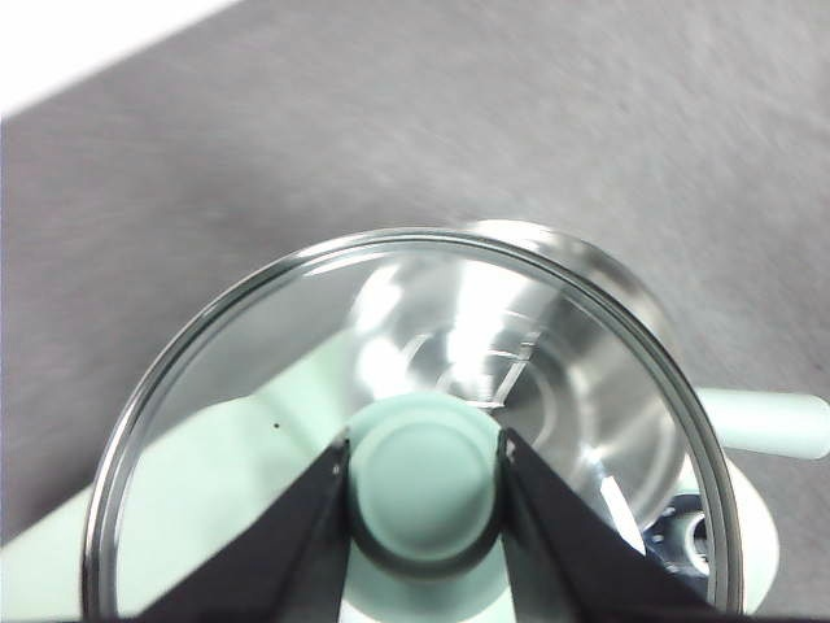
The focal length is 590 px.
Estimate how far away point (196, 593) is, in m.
0.07
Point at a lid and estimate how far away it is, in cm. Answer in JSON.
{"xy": [358, 330], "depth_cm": 18.4}
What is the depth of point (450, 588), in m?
0.11
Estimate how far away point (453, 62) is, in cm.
50.2
